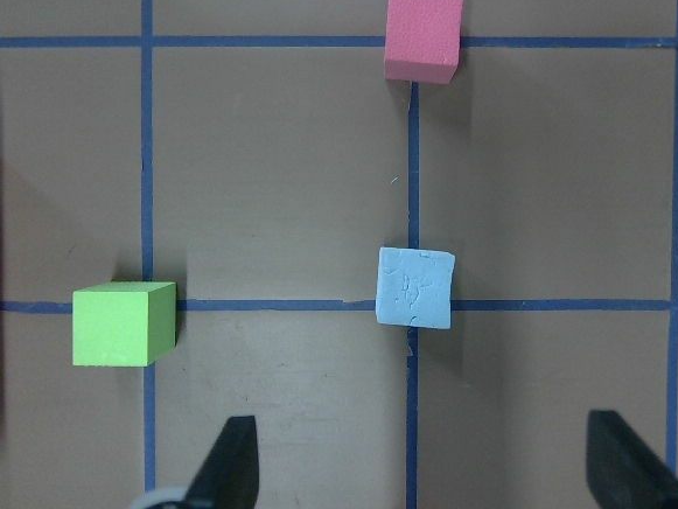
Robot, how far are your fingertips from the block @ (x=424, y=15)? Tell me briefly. approx 351 millimeters
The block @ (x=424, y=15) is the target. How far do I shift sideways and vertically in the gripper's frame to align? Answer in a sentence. The gripper should go 23 millimeters to the right and 196 millimeters up.
